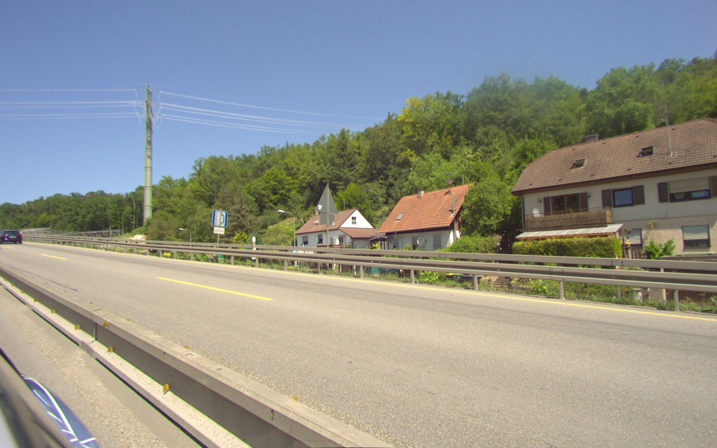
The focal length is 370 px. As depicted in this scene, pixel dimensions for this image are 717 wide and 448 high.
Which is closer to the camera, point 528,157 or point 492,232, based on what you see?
point 492,232

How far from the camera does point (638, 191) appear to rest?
24064 mm

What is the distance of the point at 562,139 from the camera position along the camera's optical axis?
56.8 meters

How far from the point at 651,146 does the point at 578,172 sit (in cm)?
456

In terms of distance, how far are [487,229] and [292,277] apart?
2479 cm

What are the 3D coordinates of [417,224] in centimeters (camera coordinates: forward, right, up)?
(3902, 677, -13)

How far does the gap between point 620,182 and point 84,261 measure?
106 ft

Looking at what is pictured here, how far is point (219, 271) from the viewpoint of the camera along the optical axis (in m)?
13.9

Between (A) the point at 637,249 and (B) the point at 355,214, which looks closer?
(A) the point at 637,249

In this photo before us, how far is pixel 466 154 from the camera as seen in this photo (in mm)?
63719

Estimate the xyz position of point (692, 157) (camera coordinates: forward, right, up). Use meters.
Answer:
(22.42, 20.45, 3.82)

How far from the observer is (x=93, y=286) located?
32.9 ft

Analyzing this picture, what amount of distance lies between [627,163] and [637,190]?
2.22 metres

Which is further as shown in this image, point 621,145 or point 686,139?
point 621,145

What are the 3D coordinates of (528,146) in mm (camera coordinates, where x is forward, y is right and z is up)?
(48718, 22984, 9746)

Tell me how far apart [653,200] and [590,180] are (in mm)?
3680

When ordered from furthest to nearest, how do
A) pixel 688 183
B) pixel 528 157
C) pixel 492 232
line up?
pixel 528 157, pixel 492 232, pixel 688 183

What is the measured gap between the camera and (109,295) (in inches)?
337

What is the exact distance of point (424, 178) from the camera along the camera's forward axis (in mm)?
50891

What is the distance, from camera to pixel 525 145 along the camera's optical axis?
1937 inches

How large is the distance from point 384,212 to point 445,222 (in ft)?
94.3

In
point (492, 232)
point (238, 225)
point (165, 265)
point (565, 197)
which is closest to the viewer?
point (165, 265)

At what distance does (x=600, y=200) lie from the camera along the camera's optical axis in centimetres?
2563
